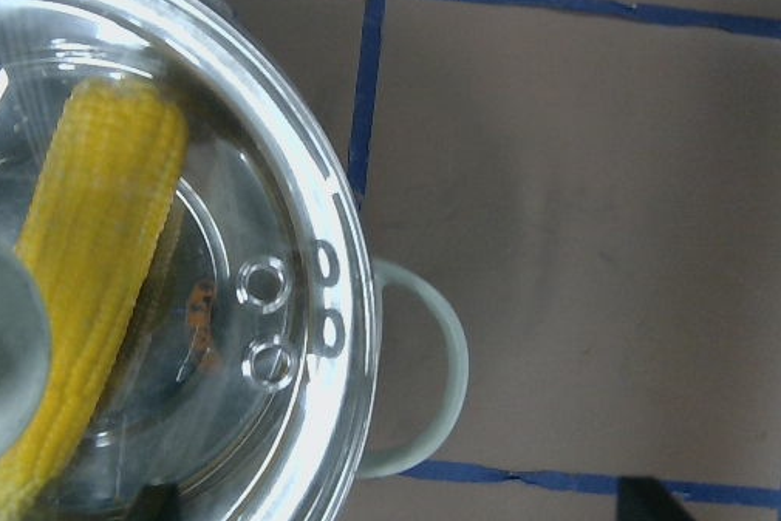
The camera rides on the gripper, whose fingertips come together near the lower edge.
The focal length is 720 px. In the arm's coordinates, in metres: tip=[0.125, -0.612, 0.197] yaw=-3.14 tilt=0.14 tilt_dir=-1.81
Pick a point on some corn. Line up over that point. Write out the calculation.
Corn: pixel (105, 190)
Going straight down, the gripper lands at: (372, 432)
Gap right in the picture ≈ -0.092 m
Gap up in the picture ≈ 0.081 m
Picture right, in the arm's axes = (cos(yaw), sin(yaw)) = (cos(-3.14), sin(-3.14)) = (-1.000, -0.002)
Picture up, in the arm's axes = (-sin(yaw), cos(yaw)) = (0.002, -1.000)
Move = gap right × picture right + gap up × picture up = -0.092 × (-1.000, -0.002) + 0.081 × (0.002, -1.000) = (0.092, -0.081) m
Target = tip + move = (0.125, -0.612) + (0.092, -0.081) = (0.217, -0.693) m
Distance to move = √(0.092² + (-0.081)²) = 0.123 m
Lined up before the move (within 0.02 m)? 0.123 ≥ 0.02, so no
